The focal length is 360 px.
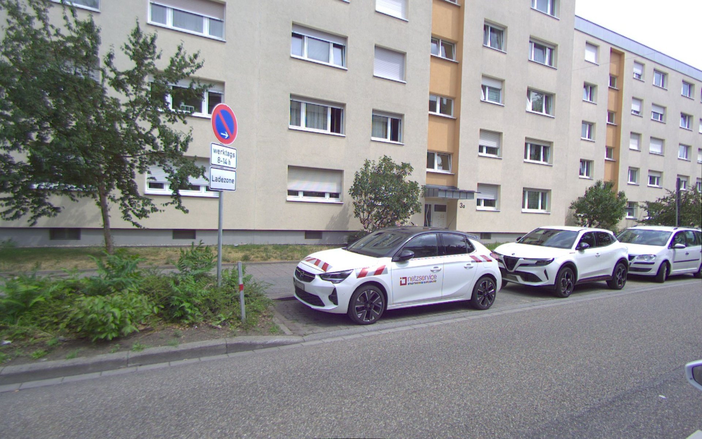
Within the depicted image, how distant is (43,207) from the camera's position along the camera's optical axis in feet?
29.9

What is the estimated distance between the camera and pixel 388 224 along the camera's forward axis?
1346 centimetres

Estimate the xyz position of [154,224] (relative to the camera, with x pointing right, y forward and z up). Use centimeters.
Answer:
(-688, 1244, -6)

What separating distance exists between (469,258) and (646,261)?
7.68 m

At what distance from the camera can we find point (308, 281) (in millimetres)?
5427

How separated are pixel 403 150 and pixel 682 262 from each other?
10772 millimetres

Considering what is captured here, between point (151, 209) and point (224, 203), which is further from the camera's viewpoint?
point (224, 203)

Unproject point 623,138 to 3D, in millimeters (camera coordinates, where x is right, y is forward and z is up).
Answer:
(22248, 29647, 6652)

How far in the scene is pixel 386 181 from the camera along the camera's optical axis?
54.9 ft

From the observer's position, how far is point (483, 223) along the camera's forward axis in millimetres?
19442

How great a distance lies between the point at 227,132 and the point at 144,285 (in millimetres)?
2525

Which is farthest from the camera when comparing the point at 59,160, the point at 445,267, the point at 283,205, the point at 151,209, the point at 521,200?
the point at 521,200

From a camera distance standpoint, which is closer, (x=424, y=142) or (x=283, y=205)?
(x=283, y=205)

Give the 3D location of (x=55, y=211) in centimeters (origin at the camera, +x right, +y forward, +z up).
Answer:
(-786, 949, 28)

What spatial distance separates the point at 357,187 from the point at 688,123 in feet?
127

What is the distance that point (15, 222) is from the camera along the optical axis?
1079cm

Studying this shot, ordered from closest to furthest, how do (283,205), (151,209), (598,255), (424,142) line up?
(598,255), (151,209), (283,205), (424,142)

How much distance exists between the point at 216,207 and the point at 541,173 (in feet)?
60.0

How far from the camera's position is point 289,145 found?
569 inches

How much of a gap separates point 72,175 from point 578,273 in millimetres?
12360

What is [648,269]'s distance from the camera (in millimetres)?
10671

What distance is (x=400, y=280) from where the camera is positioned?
19.0ft

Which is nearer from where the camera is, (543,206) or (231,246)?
(231,246)
